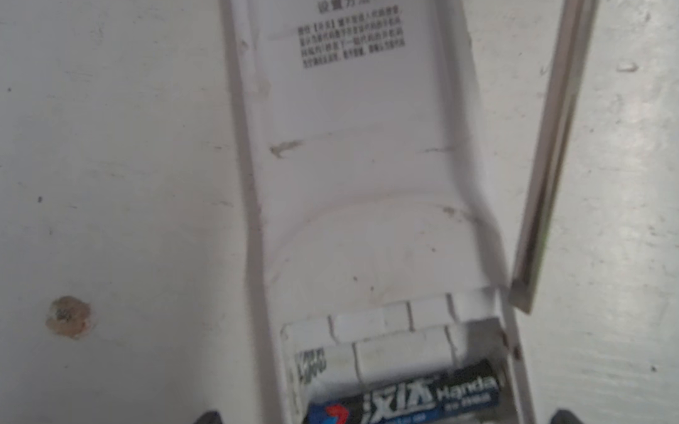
Prompt: Check whether the distance from the camera to the point at x=346, y=134 exceeds 0.07m.
Response: Yes

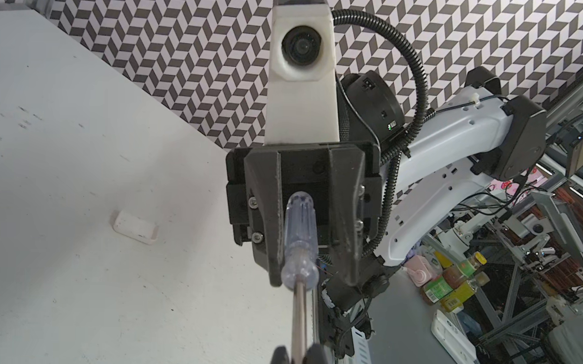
Prompt: Check whether the distance from the camera to the point at x=197, y=2 exceeds 0.4m.
Response: Yes

